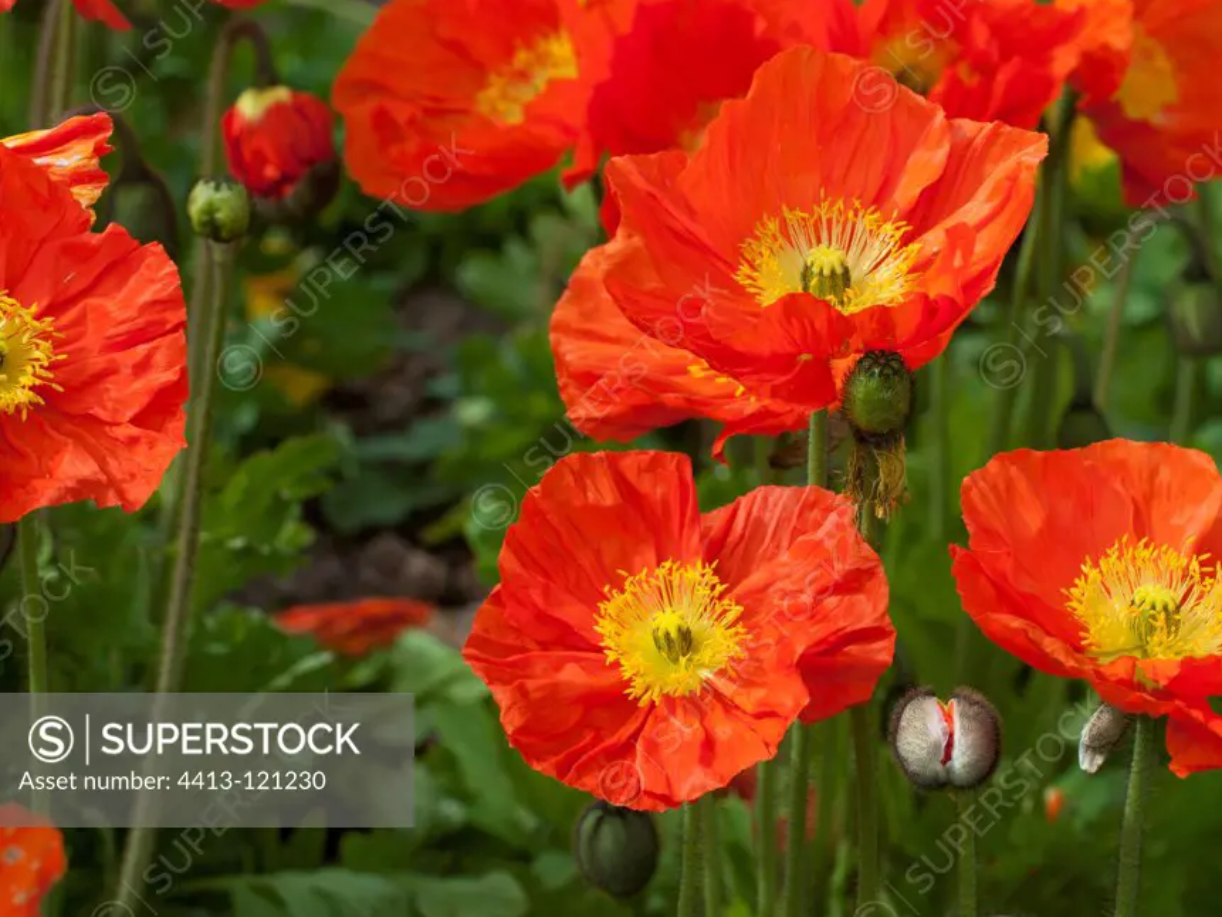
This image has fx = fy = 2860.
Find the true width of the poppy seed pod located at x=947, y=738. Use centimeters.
1.6cm
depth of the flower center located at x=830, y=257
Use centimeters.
47.9cm
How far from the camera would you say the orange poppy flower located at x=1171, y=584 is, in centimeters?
48.0cm
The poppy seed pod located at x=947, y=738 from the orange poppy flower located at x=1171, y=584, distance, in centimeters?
4.9cm
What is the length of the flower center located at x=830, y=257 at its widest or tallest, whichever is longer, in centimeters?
3.0cm
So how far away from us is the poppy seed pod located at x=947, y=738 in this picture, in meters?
0.462m
